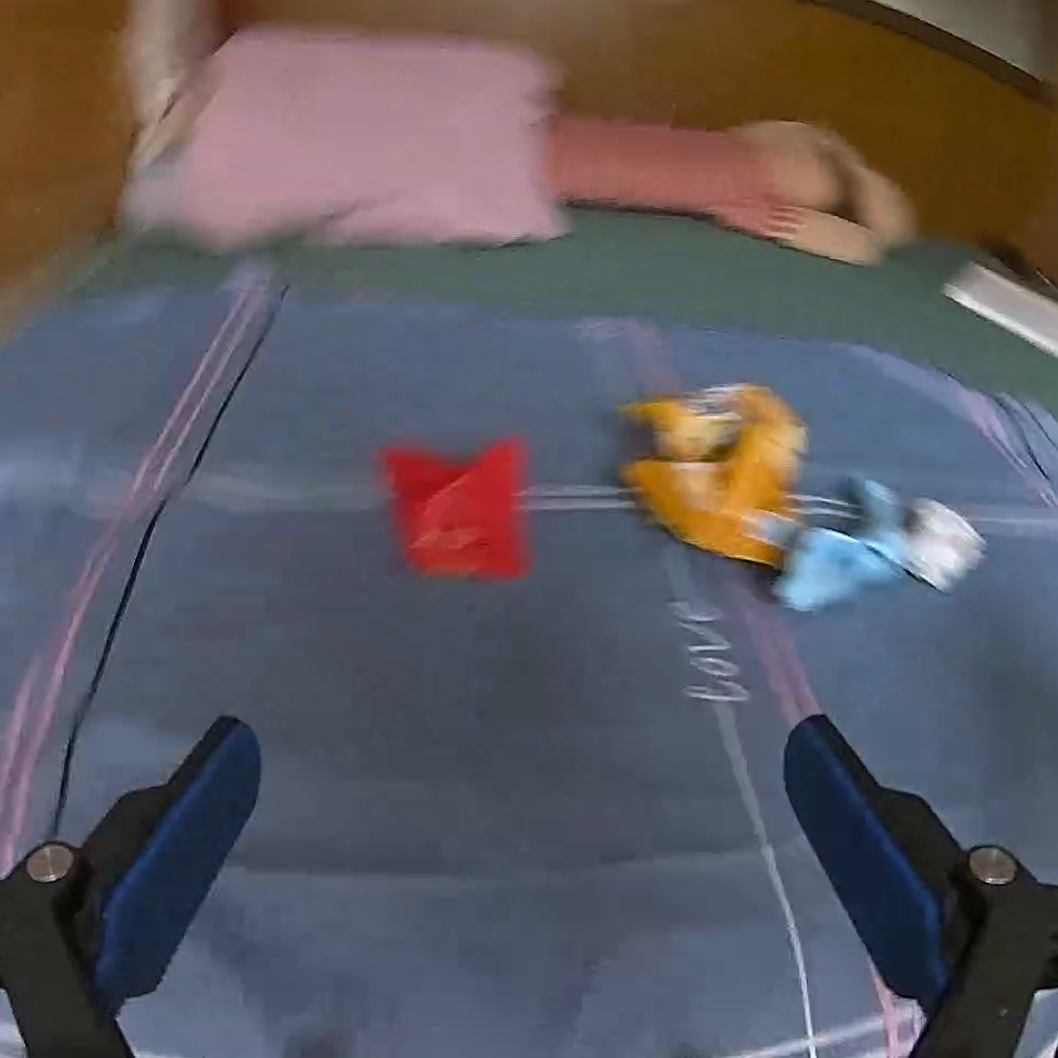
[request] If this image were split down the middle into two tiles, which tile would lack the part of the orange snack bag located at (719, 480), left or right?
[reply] Left
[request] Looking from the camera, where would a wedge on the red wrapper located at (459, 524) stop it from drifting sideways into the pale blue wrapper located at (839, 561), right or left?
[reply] Right
